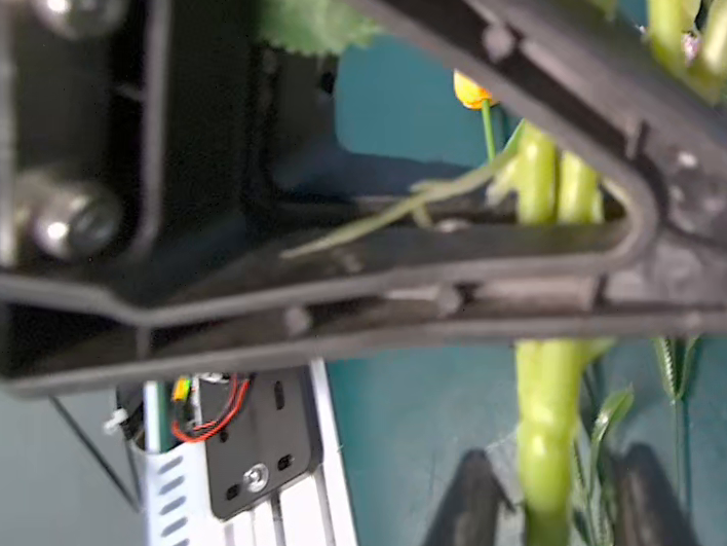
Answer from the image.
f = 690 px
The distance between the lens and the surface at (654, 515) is 0.084 metres.
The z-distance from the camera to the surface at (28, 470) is 0.577 metres.
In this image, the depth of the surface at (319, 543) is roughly 0.435 metres.
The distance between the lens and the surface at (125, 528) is 0.515 metres.
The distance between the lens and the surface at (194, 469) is 0.499 metres.
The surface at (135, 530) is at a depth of 0.511 metres.
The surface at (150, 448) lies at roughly 0.522 metres from the camera.
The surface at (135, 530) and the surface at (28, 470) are 0.111 metres apart.
